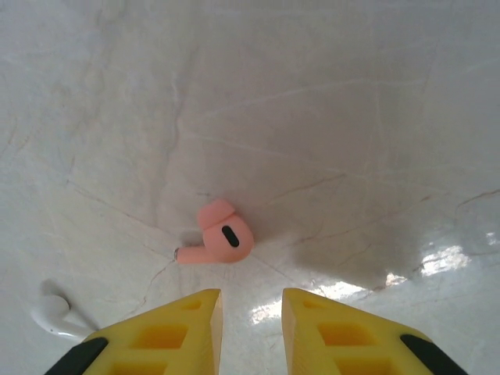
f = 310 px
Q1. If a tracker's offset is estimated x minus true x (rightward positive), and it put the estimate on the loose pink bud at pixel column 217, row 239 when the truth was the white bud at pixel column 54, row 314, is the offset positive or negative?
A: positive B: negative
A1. A

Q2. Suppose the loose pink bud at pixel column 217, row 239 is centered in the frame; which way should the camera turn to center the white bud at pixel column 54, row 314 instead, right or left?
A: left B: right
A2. A

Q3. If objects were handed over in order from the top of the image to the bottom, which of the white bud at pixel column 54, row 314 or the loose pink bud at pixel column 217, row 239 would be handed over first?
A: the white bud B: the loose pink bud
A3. B

